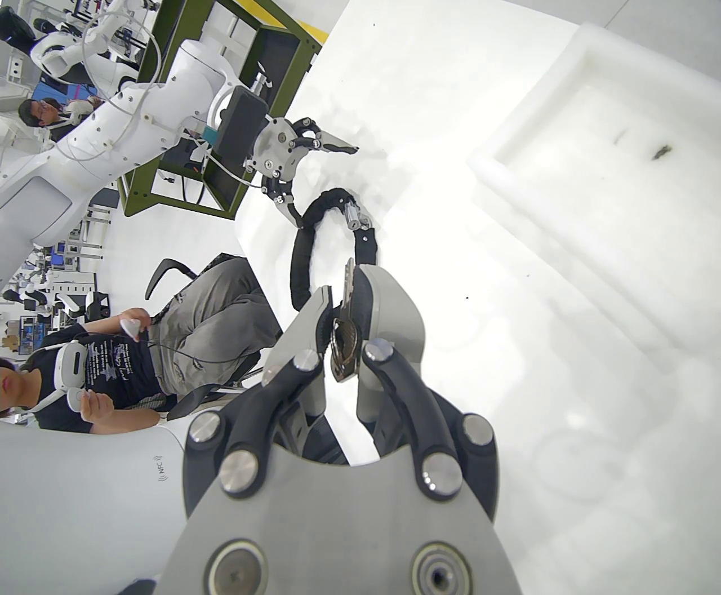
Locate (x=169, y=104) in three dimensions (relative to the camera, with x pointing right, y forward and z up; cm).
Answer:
(-22.5, 32.4, 23.2)

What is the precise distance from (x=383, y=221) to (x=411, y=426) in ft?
1.18

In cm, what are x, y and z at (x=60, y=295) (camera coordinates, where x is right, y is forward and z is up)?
(-484.7, 429.0, -12.2)

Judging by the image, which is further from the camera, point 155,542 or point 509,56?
point 155,542

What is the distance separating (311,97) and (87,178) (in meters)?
0.40

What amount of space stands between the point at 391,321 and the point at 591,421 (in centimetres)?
28.1

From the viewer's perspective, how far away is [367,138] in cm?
42.6

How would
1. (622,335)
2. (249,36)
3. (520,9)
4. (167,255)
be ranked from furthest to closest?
(167,255)
(249,36)
(520,9)
(622,335)

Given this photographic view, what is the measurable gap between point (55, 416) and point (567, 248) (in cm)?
130.9

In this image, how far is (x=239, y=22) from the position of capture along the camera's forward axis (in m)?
1.95

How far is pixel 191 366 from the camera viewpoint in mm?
902

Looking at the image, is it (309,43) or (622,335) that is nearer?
(622,335)

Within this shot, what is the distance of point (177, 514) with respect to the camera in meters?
0.35

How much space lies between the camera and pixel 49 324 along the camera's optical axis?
389.4 centimetres

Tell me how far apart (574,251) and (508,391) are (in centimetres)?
16.1

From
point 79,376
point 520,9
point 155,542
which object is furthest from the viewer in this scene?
point 79,376

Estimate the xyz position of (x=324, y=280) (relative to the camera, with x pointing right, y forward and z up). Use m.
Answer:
(-0.044, 0.476, 0.012)

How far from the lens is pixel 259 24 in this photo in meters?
0.94

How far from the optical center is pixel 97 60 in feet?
4.64

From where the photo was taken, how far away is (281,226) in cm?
56.0

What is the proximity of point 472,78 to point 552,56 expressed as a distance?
8.9cm

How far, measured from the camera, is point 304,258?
49.2cm
